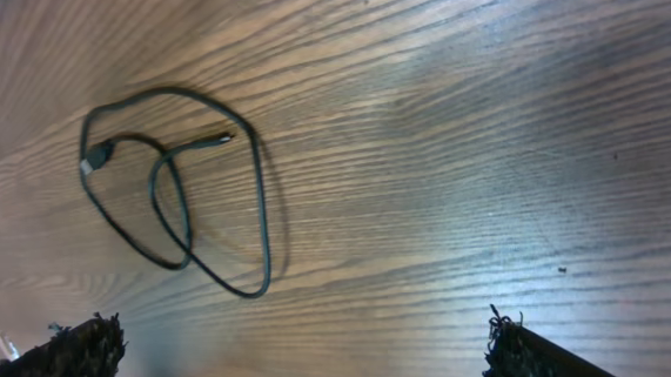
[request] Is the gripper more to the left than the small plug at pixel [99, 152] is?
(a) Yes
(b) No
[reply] (b)
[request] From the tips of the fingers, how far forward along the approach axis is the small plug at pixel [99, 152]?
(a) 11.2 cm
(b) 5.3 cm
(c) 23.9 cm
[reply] (c)
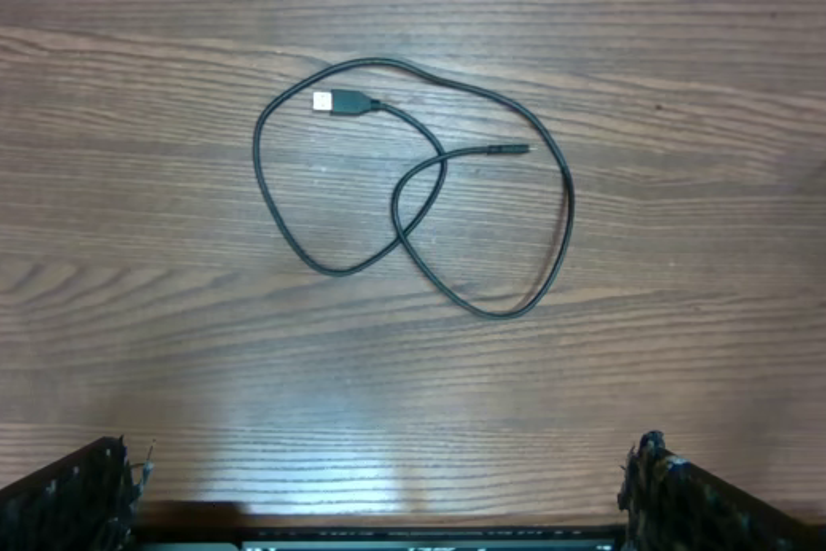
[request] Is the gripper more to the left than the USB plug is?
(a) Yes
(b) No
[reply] (b)
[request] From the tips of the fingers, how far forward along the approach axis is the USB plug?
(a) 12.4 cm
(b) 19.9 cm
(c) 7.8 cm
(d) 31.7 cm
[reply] (d)
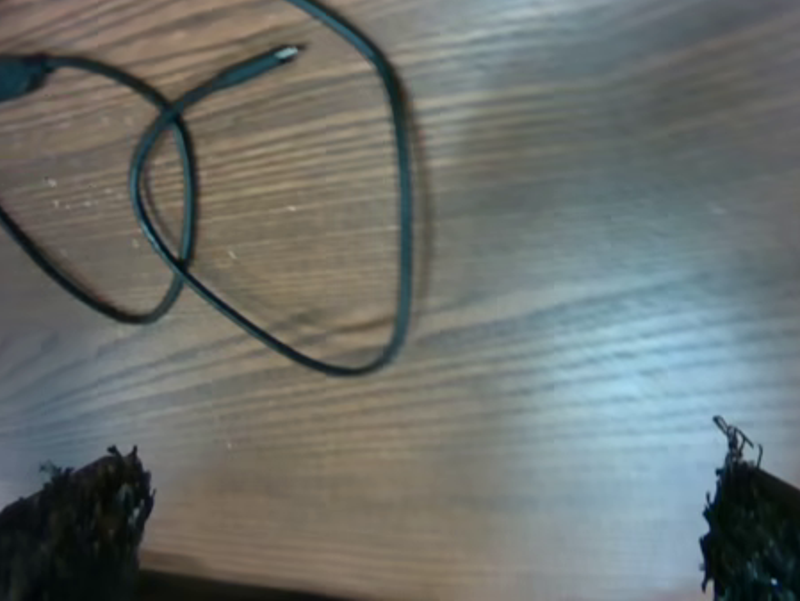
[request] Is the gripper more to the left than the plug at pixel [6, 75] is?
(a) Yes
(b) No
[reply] (b)
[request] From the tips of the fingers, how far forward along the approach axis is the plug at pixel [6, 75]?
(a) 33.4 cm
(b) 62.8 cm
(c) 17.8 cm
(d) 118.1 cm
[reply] (c)
